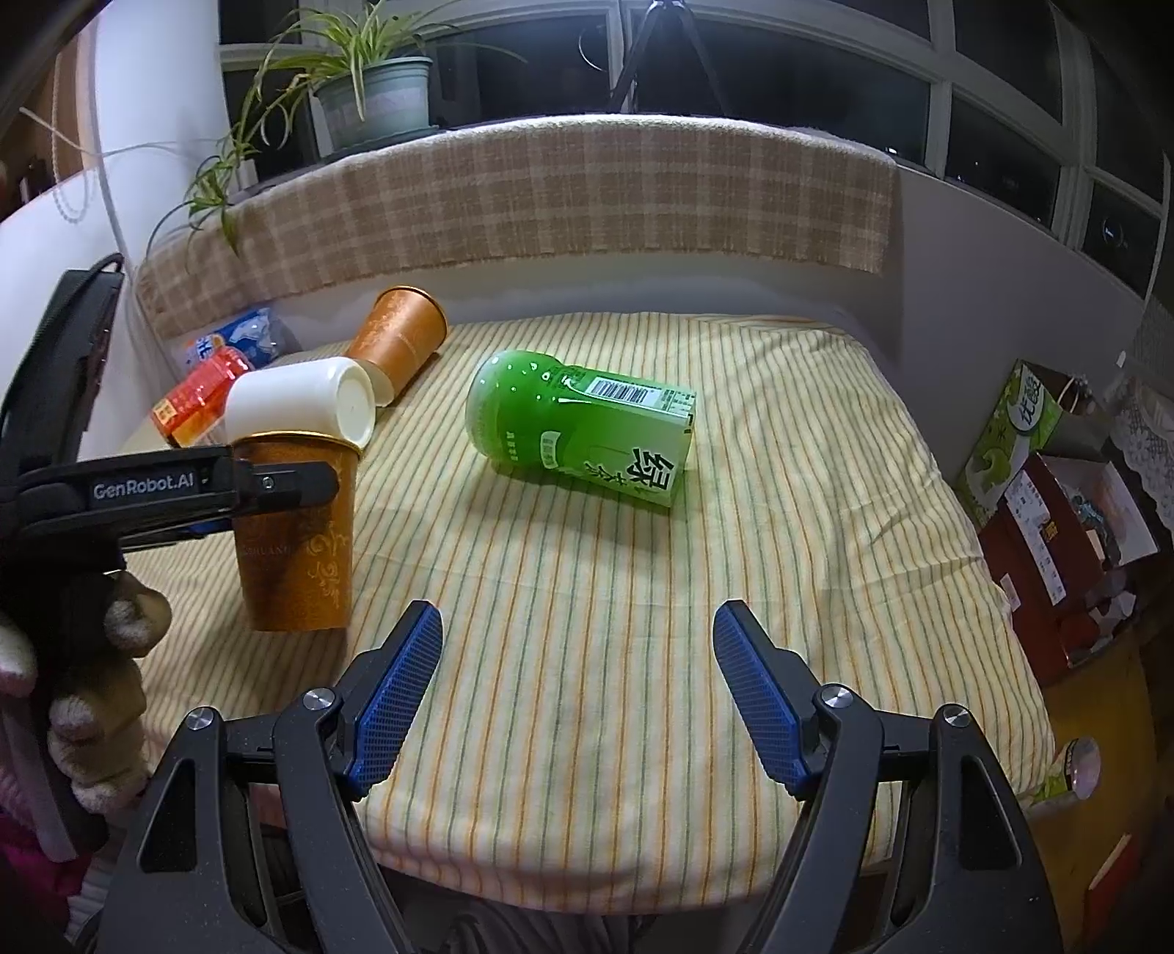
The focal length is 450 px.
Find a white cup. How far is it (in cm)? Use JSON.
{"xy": [323, 395], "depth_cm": 24.2}
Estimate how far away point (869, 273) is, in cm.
35.5
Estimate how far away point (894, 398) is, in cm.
30.0
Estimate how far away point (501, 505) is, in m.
0.248
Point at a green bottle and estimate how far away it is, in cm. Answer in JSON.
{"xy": [621, 432], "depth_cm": 21.3}
